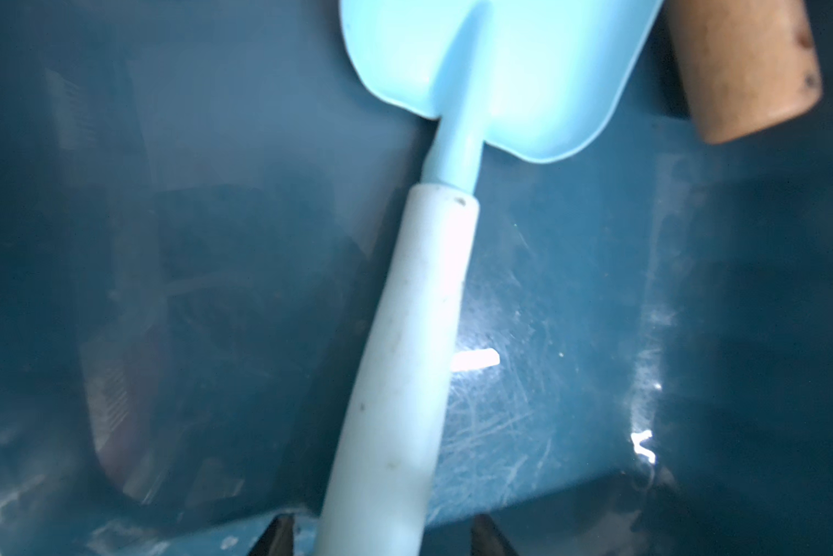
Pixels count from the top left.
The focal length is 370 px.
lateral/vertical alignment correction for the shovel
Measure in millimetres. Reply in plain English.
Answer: Roughly 29 millimetres to the right and 97 millimetres up.
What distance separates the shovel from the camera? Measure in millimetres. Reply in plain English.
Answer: About 93 millimetres from the camera.
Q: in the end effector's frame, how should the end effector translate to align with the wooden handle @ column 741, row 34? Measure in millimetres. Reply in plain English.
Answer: About 83 millimetres to the right and 99 millimetres up.
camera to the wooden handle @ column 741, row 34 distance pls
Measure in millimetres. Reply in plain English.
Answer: Depth: 86 millimetres.
